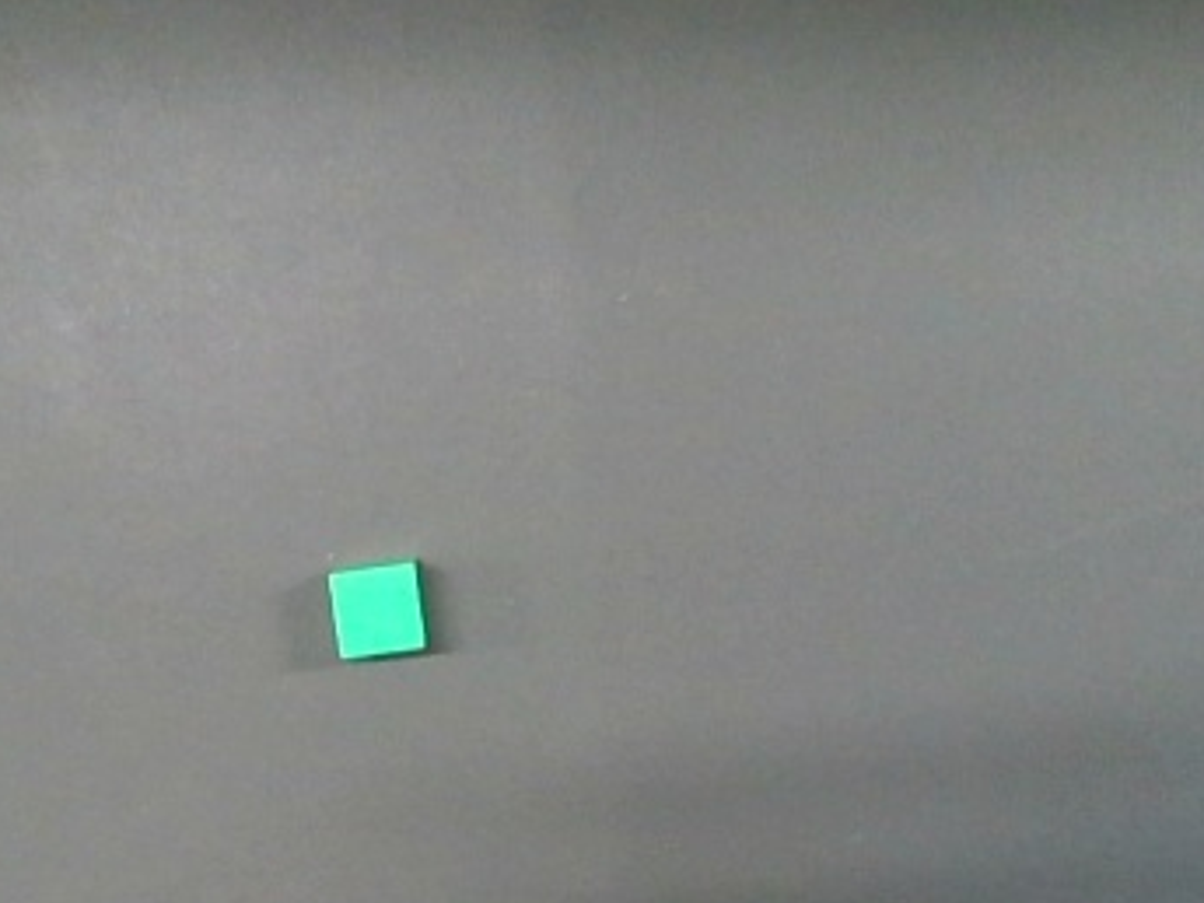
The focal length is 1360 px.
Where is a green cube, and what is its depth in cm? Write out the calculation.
Location: (379, 596)
Edge pixels: (373, 563), (384, 657)
Span in pixels = √((384 − 373)² + (657 − 563)²) = 95 px
Real span ≈ 4.0 cm
Distance from the camera = focal length × real span / span in pixels = 1360 × 4.0 / 95 = 57.3 cm
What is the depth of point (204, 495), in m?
0.58
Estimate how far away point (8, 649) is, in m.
0.59
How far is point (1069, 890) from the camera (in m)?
0.60
